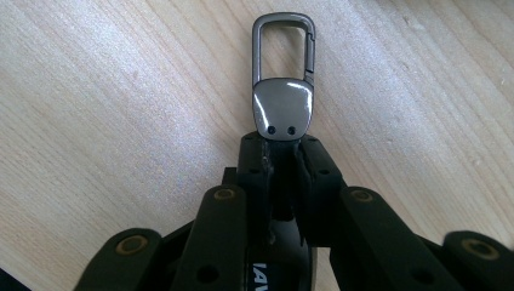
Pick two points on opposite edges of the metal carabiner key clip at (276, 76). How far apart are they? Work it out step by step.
Real size ≈ 2.1 cm
Opposite edges: (252, 76), (313, 76)
Apparent size = 313 − 252 = 61 px
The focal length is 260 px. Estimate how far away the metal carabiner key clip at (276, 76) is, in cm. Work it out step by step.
Depth = focal length × real size / apparent size = 260 × 2.1 / 61 = 9.0 cm
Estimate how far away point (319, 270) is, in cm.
10.7
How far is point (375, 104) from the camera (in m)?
0.106
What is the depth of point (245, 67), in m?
0.100
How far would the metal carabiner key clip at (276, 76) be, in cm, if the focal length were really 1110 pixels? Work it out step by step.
Depth = focal length × real size / apparent size = 1110 × 2.1 / 61 = 38.2 cm
